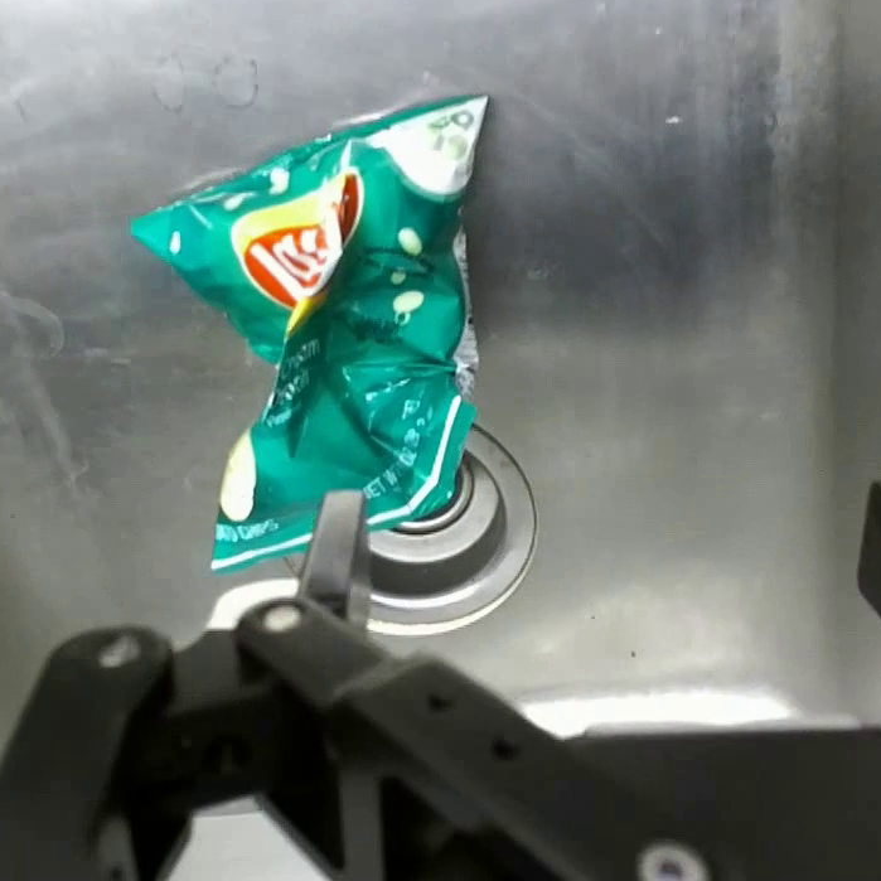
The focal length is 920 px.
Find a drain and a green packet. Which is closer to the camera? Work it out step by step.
Drain: at (473, 577), depth: about 41.8 cm
Green packet: at (371, 314), depth: about 30.0 cm
Depths: 30.0 < 41.8
Answer: green packet
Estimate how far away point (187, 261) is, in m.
0.308
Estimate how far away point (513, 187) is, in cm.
32.5
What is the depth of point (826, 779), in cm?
8.6
